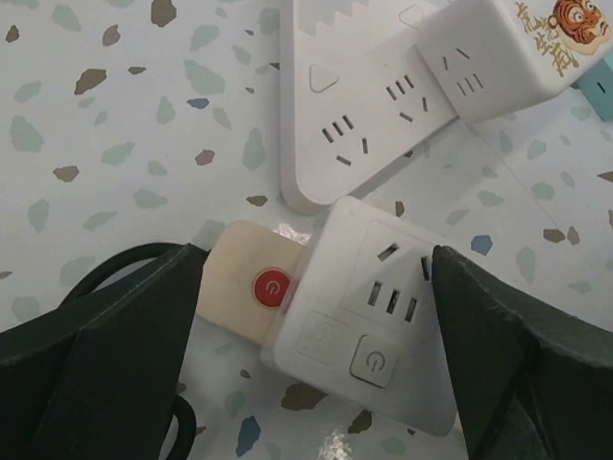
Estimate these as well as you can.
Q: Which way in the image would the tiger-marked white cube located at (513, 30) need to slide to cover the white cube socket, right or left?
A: left
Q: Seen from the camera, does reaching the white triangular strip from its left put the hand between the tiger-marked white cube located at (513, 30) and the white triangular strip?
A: no
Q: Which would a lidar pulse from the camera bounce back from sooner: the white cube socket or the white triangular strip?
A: the white cube socket
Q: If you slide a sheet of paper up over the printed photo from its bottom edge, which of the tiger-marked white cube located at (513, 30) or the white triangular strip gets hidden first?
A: the white triangular strip
